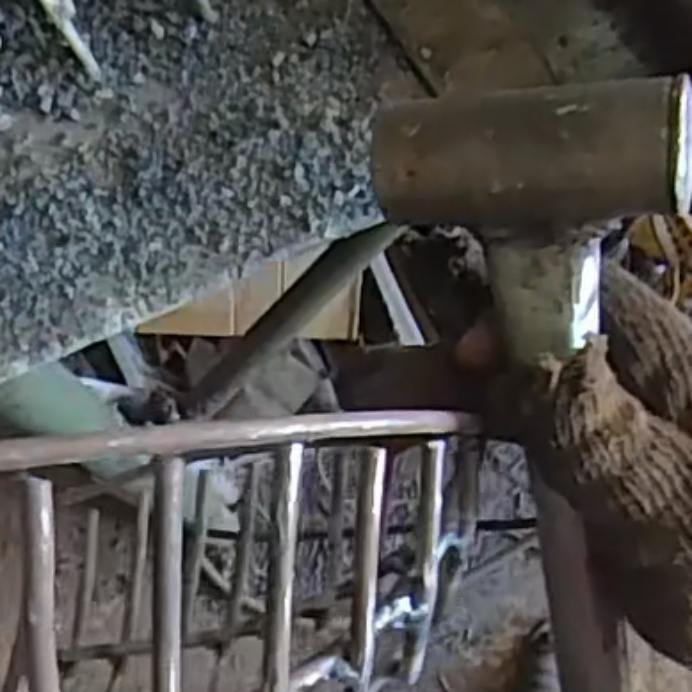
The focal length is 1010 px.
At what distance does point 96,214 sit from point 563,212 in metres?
0.278

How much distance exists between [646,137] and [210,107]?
0.965 ft

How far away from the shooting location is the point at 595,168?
21.6 cm

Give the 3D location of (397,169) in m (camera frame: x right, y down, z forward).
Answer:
(0.012, -0.040, 0.232)

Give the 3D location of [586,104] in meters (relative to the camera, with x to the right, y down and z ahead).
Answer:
(0.052, -0.052, 0.218)

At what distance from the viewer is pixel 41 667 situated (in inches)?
7.14

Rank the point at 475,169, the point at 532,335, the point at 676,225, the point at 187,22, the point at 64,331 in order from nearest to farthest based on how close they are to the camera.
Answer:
the point at 475,169
the point at 532,335
the point at 64,331
the point at 187,22
the point at 676,225

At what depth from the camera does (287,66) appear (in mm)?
473

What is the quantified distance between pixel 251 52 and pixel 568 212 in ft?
0.944

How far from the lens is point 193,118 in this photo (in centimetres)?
46.7

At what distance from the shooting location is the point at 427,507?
0.233 m

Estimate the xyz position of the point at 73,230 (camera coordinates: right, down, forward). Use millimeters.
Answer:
(-119, -51, 451)

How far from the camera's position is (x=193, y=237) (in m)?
0.446

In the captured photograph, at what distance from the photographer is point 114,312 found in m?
0.437

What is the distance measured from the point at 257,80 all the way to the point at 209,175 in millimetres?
52

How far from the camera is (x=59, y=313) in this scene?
43.9 cm

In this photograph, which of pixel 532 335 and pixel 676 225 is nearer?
pixel 532 335

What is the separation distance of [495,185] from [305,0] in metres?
0.294

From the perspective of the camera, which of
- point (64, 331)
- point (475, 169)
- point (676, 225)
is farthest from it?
point (676, 225)

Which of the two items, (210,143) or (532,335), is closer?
(532,335)

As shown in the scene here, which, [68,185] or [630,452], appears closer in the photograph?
[630,452]

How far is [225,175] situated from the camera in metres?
0.456

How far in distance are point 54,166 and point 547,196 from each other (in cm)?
30.0
